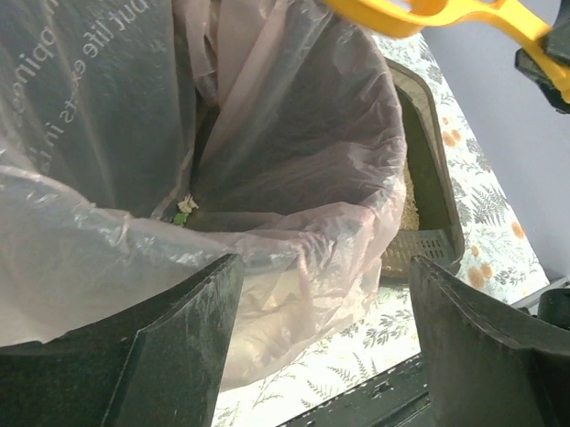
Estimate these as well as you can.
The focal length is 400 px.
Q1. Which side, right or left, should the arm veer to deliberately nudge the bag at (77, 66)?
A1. left

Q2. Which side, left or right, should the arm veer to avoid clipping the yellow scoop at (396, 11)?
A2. left

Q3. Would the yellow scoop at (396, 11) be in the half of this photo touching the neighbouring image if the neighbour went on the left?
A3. no

